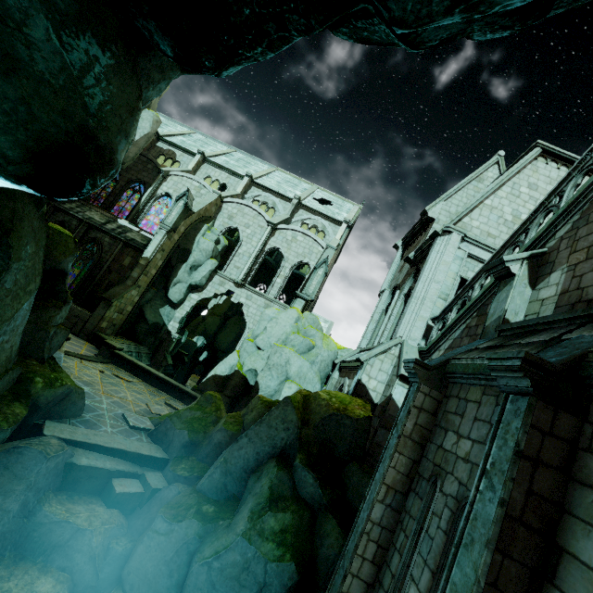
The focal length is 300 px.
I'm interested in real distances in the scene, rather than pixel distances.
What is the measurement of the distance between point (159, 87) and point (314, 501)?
37.1 feet

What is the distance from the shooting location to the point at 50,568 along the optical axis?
6.46 meters

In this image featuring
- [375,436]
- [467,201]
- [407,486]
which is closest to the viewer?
[407,486]

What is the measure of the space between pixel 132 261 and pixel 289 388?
1573 centimetres

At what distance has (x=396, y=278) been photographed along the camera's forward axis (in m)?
19.5

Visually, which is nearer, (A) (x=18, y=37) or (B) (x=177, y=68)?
(A) (x=18, y=37)

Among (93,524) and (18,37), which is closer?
(18,37)

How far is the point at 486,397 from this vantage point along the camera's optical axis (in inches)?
200

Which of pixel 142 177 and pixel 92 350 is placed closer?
pixel 92 350

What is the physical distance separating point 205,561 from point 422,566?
4.46 metres

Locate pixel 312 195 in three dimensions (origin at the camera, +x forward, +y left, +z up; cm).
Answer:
(3559, -195, 1218)

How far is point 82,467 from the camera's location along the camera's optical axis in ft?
25.4

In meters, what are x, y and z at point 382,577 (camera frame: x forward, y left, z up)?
(5.46, -1.58, -5.18)

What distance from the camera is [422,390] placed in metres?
6.39

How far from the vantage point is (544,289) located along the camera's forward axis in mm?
6570

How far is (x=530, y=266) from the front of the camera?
23.2ft

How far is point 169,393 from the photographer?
57.2 feet

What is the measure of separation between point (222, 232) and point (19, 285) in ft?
70.4

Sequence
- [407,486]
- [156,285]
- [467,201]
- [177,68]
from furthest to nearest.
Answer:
[156,285]
[467,201]
[177,68]
[407,486]

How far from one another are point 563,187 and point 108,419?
51.0ft

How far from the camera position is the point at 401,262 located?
2023 centimetres

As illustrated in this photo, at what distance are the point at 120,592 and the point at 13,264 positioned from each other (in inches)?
304

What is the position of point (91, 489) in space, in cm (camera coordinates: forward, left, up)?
(799, 553, -520)
